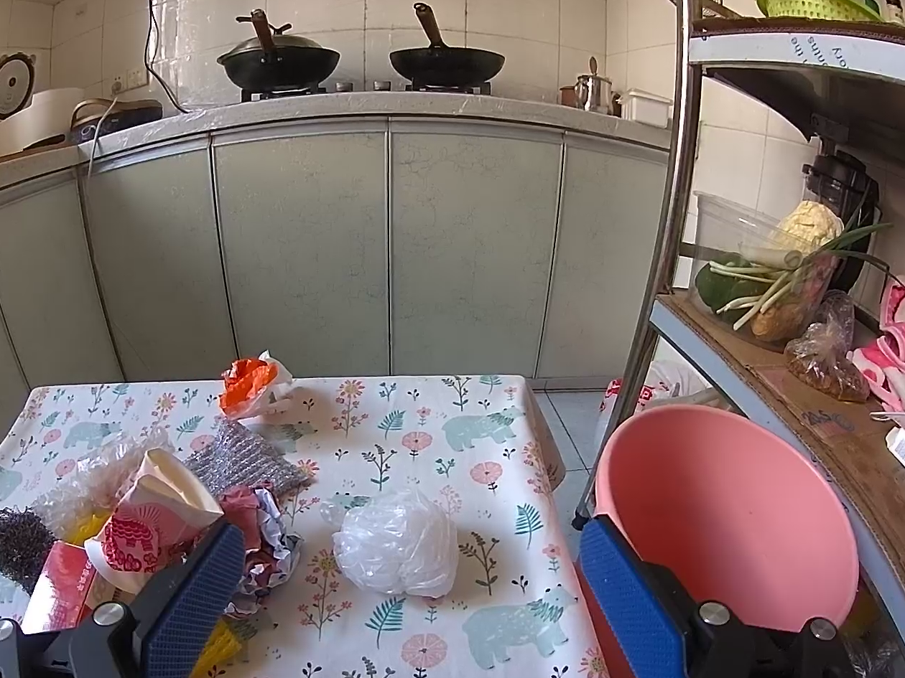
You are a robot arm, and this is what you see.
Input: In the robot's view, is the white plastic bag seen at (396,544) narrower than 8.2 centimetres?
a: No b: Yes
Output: b
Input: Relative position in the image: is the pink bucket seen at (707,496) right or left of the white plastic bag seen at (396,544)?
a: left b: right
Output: b
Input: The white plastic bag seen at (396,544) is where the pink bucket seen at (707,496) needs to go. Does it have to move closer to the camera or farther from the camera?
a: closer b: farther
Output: a
